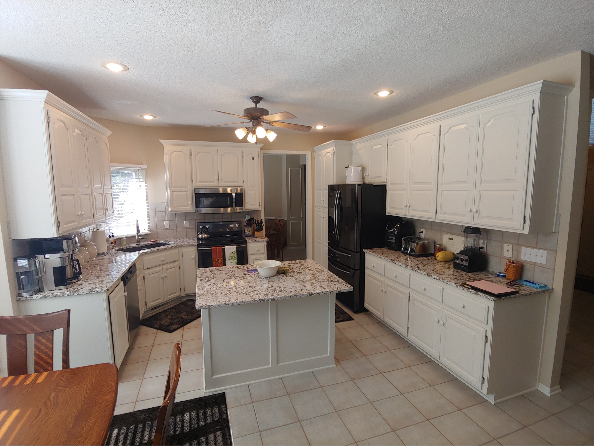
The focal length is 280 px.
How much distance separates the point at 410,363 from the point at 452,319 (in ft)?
2.12

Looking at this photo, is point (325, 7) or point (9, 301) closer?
point (325, 7)

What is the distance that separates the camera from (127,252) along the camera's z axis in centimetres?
354

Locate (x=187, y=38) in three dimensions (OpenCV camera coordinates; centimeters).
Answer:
(-70, -117, 178)

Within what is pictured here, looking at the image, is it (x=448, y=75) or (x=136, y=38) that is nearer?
(x=136, y=38)

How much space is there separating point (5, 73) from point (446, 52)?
324 centimetres

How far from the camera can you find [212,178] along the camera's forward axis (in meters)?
4.29

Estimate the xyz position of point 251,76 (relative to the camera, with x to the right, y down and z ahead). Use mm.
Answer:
(-386, -1240, 2379)

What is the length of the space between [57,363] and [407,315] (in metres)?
3.08

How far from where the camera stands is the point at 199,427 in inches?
76.0

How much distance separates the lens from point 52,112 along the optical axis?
2100 millimetres

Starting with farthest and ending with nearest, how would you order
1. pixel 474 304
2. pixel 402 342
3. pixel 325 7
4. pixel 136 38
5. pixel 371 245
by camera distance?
pixel 371 245 → pixel 402 342 → pixel 474 304 → pixel 136 38 → pixel 325 7

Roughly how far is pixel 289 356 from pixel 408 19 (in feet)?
8.48

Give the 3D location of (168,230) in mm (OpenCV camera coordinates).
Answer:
(-2037, 114, 4445)

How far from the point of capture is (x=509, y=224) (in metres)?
2.13

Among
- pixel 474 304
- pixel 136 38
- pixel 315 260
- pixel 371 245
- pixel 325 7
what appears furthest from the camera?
pixel 315 260

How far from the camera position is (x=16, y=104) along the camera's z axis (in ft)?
6.42

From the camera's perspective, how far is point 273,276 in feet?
8.29

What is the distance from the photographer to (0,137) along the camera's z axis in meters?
1.96

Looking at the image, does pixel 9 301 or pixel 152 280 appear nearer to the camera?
pixel 9 301

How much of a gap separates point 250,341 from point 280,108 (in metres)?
2.55

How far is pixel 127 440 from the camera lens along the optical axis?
1829mm

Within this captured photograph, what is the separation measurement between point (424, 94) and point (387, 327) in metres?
2.62
